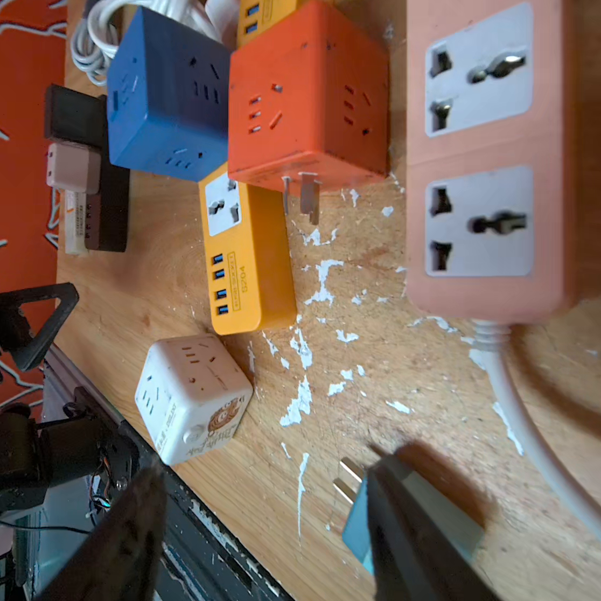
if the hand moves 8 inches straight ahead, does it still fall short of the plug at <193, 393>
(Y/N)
N
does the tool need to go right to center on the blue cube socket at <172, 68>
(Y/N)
N
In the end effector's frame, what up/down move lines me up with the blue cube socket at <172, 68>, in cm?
Up by 9.5 centimetres
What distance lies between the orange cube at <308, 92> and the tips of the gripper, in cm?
13.2 centimetres
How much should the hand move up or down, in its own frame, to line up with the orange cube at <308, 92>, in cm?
Up by 8.5 centimetres
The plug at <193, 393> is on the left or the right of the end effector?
Left
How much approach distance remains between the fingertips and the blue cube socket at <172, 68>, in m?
0.150 metres
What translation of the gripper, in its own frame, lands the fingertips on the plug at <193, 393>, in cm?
Left by 4.5 centimetres; down by 7.0 centimetres; forward by 10.7 centimetres
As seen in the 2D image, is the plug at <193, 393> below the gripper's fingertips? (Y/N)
N
